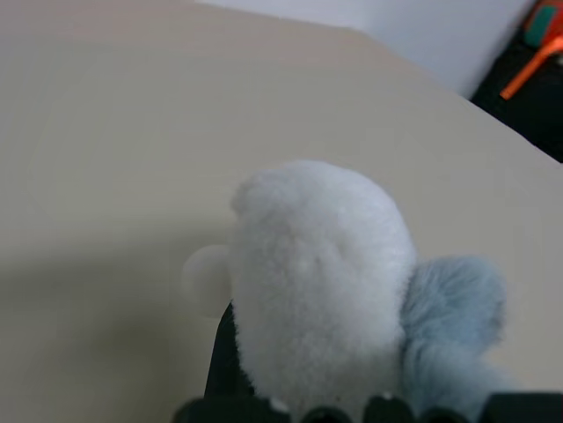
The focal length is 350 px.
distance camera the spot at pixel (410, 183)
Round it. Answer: Approx. 0.31 m
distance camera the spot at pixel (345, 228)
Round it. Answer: Approx. 0.09 m
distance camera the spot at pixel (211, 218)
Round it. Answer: Approx. 0.21 m
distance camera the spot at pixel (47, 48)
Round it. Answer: Approx. 0.28 m
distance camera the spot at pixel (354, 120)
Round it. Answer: Approx. 0.37 m
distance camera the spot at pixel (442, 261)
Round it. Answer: Approx. 0.10 m
